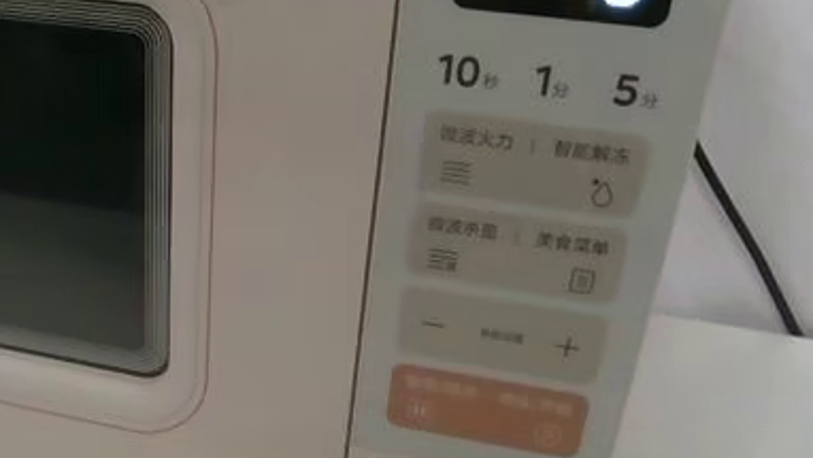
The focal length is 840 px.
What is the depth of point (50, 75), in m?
0.256
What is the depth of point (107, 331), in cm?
28.8
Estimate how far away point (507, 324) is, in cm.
24.3
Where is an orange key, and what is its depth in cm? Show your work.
Location: (486, 414)
Endpoints: (391, 391), (581, 428)
Apparent span = sqrt((581 - 391)^2 + (428 - 391)^2) = 194 px
Actual span: about 5.7 cm
Depth = focal length * actual span / apparent span = 840 * 5.7 / 194 = 24.7 cm
